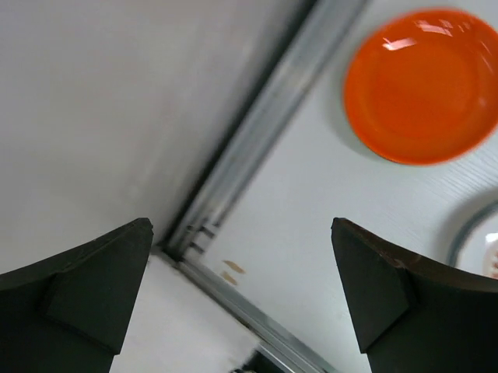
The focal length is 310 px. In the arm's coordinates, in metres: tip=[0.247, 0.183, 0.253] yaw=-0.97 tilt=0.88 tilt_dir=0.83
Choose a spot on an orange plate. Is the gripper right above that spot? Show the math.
Orange plate: pixel (421, 91)
Spot straight below the gripper: (298, 195)
Gap right in the image ≈ 0.133 m
Gap up in the image ≈ 0.114 m
Image right, in the arm's axes = (cos(yaw), sin(yaw)) = (cos(-0.97), sin(-0.97)) = (0.565, -0.825)
Image up, in the arm's axes = (-sin(yaw), cos(yaw)) = (0.825, 0.565)
Move = gap right × image right + gap up × image up = 0.133 × (0.565, -0.825) + 0.114 × (0.825, 0.565) = (0.169, -0.045) m
Target = tip + move = (0.247, 0.183) + (0.169, -0.045) = (0.416, 0.138) m
Length of the move = √(0.169² + (-0.045)²) = 0.175 m
Lined up (within 0.02 m)? 0.175 ≥ 0.02, so no
